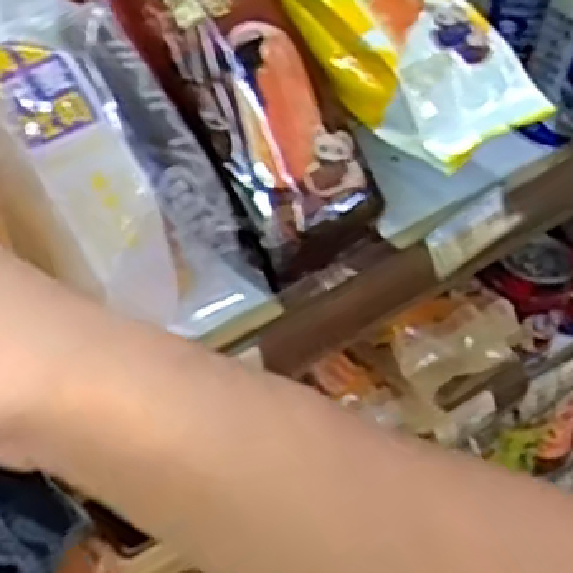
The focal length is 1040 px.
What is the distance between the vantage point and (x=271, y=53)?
1.707 feet

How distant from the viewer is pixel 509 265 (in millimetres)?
791

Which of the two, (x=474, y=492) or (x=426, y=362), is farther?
(x=426, y=362)

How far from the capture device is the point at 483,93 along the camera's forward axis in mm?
535

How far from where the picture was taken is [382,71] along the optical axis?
52.4 centimetres

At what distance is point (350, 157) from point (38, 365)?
12.13 inches

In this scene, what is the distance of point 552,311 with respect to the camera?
0.811 meters

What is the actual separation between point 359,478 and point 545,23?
0.387 meters

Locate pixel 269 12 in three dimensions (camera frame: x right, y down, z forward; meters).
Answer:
(-0.009, -0.140, 0.529)

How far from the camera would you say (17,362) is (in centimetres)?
25.1

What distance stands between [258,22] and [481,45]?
0.383 ft

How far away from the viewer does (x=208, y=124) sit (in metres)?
0.511

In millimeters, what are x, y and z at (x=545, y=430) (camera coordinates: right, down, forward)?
(246, 137, 1017)

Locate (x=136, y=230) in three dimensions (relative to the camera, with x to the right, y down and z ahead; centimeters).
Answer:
(-6.5, -2.4, 44.4)

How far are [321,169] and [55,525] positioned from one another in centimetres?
26.1

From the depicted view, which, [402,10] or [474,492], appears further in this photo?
[402,10]

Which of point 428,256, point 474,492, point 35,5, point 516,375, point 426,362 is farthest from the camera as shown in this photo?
point 516,375

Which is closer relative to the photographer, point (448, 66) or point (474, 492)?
point (474, 492)

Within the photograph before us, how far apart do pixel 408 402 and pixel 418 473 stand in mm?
416

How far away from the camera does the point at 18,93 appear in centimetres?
44.3

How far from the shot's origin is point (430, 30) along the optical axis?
0.538m

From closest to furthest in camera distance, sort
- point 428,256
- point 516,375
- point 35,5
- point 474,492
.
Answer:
point 474,492, point 35,5, point 428,256, point 516,375

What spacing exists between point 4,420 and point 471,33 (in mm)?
375
